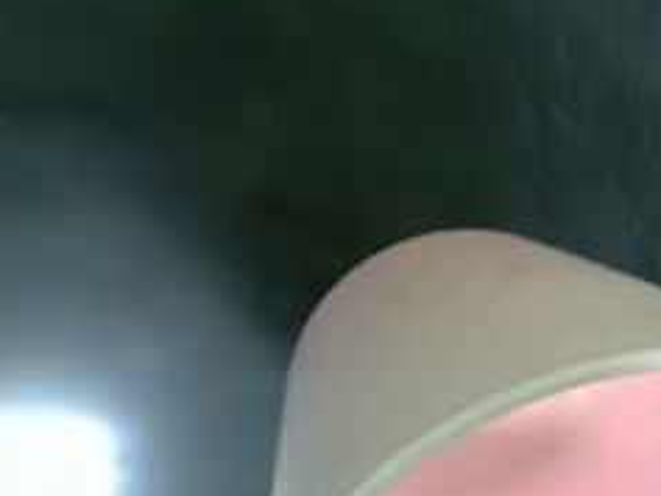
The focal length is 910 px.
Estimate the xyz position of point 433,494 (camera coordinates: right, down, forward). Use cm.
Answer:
(1.8, 4.4, 16.1)

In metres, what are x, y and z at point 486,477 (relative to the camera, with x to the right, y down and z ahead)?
(0.028, 0.041, 0.162)

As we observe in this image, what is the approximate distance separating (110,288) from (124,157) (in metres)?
0.026

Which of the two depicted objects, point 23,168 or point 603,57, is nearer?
point 23,168

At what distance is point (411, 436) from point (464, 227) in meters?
0.125

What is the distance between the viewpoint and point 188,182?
7.02 inches

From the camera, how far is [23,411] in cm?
17.3

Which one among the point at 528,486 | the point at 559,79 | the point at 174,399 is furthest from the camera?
the point at 559,79

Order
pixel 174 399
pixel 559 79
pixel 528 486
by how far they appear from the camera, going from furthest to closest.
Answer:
pixel 559 79
pixel 174 399
pixel 528 486

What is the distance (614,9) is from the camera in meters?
0.209

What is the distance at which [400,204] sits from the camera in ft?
0.648

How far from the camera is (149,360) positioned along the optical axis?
181 mm

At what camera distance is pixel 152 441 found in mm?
184

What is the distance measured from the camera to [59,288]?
0.171 m

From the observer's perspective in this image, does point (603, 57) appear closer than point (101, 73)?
No

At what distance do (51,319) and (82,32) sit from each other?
54 millimetres

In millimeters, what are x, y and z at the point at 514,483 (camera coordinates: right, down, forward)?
(32, 42, 160)

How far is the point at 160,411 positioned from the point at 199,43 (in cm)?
7.4

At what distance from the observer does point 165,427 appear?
0.185m

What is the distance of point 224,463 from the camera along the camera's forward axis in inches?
7.53

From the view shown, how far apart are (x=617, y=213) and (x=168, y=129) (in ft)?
0.352

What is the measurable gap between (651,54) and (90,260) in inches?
5.19
